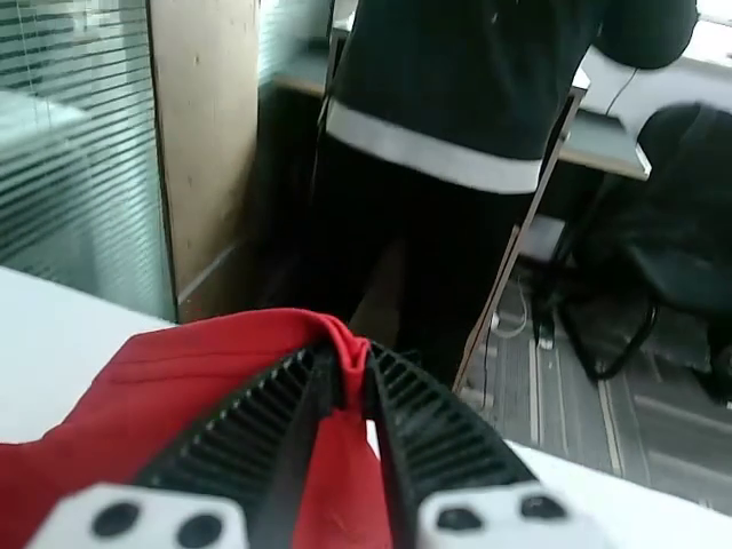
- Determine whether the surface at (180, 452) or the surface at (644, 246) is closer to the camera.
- the surface at (180, 452)
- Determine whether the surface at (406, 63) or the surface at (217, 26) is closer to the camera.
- the surface at (406, 63)
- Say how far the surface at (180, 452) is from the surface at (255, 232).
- 1.69 m
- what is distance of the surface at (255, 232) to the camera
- 1.73 m
